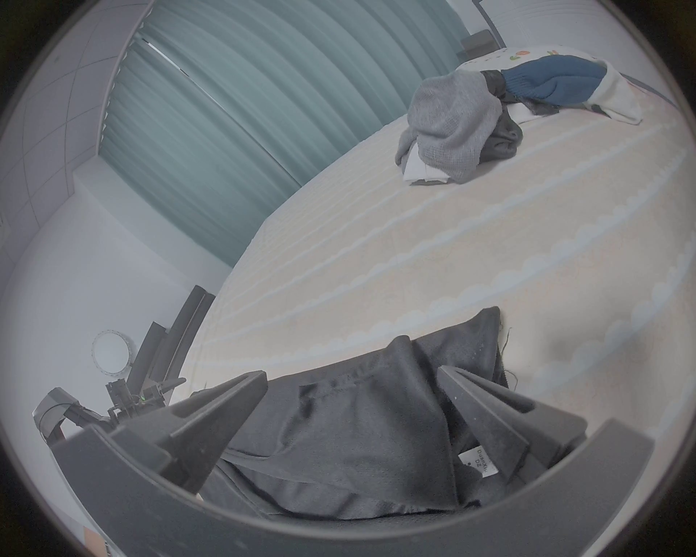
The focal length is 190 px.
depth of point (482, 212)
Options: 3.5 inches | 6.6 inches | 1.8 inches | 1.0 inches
6.6 inches
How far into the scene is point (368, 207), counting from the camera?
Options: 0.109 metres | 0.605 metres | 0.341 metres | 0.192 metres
0.341 metres
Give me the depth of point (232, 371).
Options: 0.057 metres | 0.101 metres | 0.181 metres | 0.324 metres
0.324 metres
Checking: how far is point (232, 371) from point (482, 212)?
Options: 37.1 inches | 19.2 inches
19.2 inches
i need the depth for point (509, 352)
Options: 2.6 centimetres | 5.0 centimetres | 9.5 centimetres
9.5 centimetres
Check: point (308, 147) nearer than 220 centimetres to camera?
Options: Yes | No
Yes
